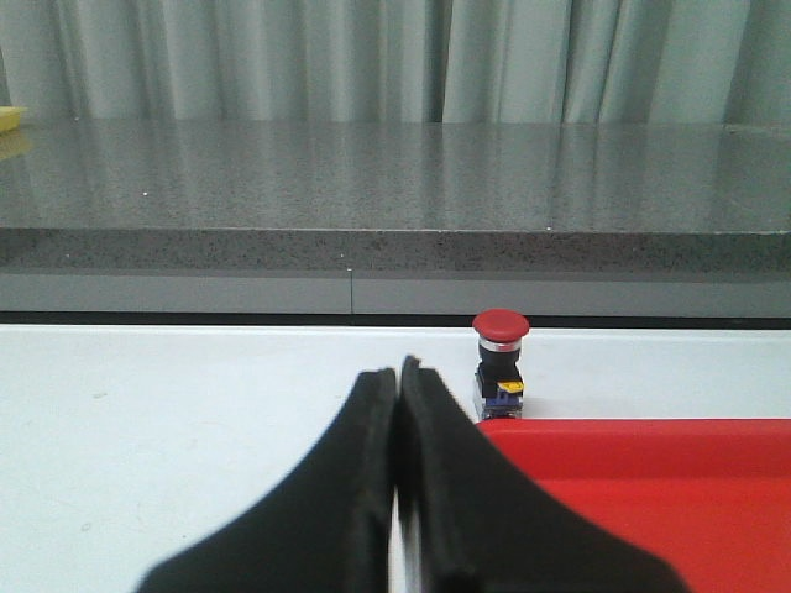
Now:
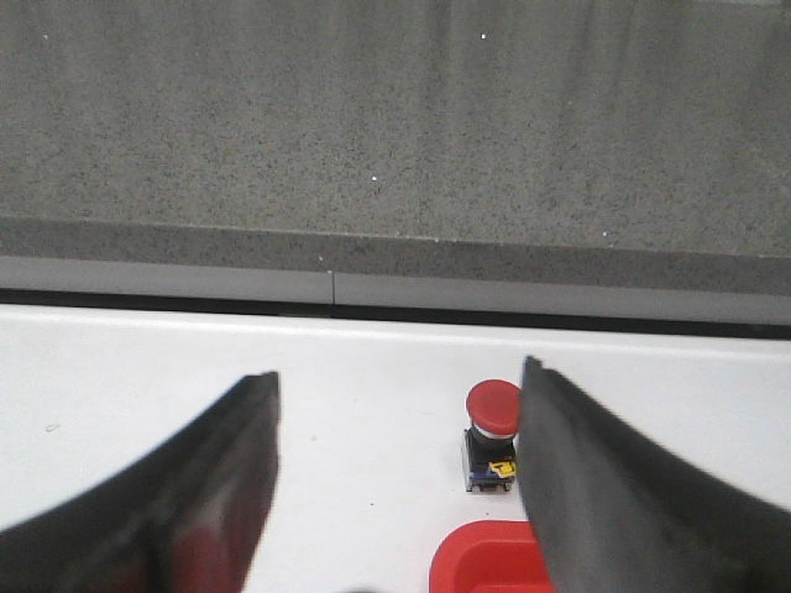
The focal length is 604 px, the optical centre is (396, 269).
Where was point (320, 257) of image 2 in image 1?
[341, 254]
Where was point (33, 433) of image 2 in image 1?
[83, 398]
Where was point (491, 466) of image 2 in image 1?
[500, 386]
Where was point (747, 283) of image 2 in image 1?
[712, 260]
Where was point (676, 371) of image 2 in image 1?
[666, 346]
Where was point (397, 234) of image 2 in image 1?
[406, 228]
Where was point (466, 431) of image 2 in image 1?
[477, 371]
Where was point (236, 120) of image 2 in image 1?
[268, 182]
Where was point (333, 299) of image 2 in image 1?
[351, 308]
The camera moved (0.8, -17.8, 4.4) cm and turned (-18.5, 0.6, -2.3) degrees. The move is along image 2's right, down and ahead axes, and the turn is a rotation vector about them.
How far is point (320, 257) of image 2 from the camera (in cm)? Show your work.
Same point in image 1: (341, 254)
Lens distortion: small
With the camera's turn undone = (341, 254) rotated by (18.5, -0.6, 2.3) degrees = (336, 47)
Shift in y = 47 - 257 = -210 px
Pixels from centre = 47 - 269 = -222 px
Depth = (focal length * move down - pixels from centre * move ahead) / shift = (604 * (-17.8) - (-222) * 4.4) / (-210) = (-10751.2 - (-976.8)) / (-210) = -9774.4 / (-210) = 46.5 cm
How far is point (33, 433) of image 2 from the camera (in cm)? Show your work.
Same point in image 1: (83, 398)
Lens distortion: small
With the camera's turn undone = (83, 398) rotated by (18.5, -0.6, 2.3) degrees = (78, 188)
Shift in y = 188 - 433 = -245 px
Pixels from centre = 188 - 269 = -81 px
Depth = (focal length * move down - pixels from centre * move ahead) / shift = (604 * (-17.8) - (-81) * 4.4) / (-245) = (-10751.2 - (-356.4)) / (-245) = -10394.8 / (-245) = 42.4 cm
